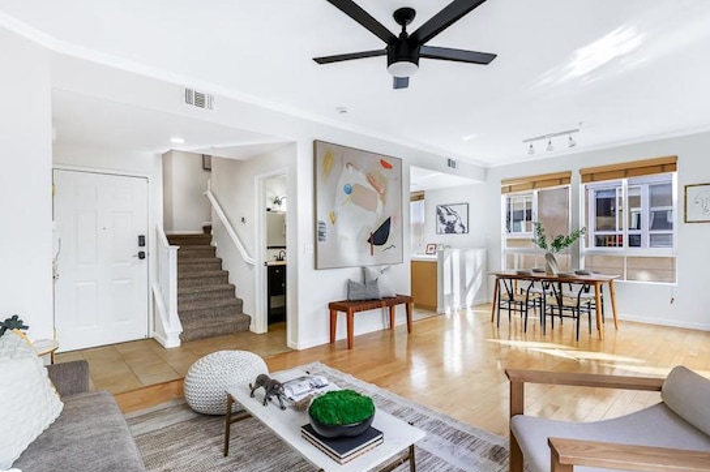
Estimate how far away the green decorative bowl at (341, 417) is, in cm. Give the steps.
Edge pixels: (307, 412), (375, 412)
Real size ≈ 27.9 cm
Size in pixels = 375 - 307 = 68 px
Focal length ≈ 370 px
Depth = focal length × real size / size in pixels = 370 × 27.9 / 68 = 151.8 cm
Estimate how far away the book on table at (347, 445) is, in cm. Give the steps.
Edge pixels: (301, 436), (383, 439)
Real size ≈ 32.6 cm
Size in pixels = √((383 - 301)² + (439 - 436)²) = 82 px
Depth = focal length × real size / size in pixels = 370 × 32.6 / 82 = 147.1 cm
